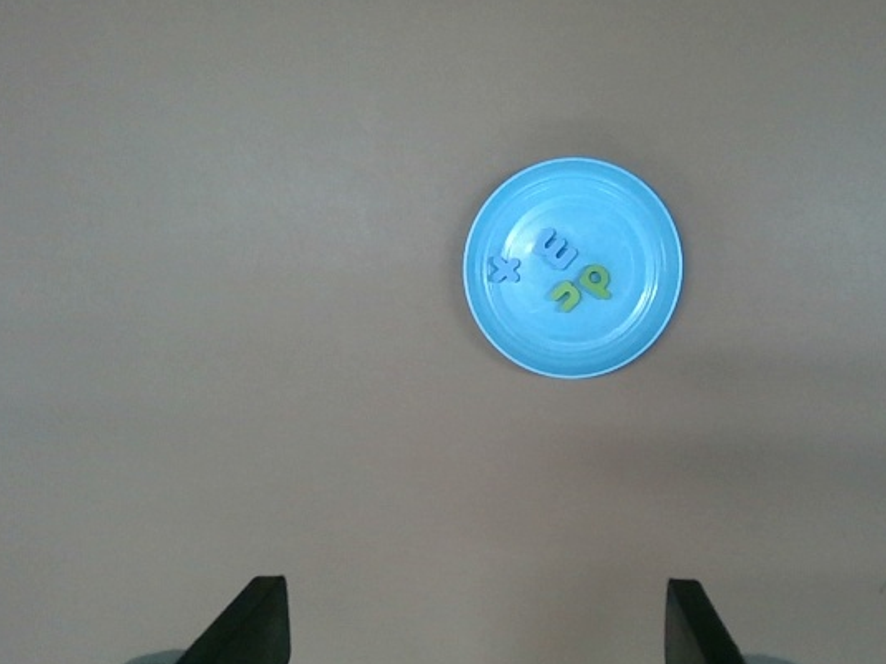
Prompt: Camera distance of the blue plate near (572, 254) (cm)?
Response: 60.1cm

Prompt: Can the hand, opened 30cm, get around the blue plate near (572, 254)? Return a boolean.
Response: true

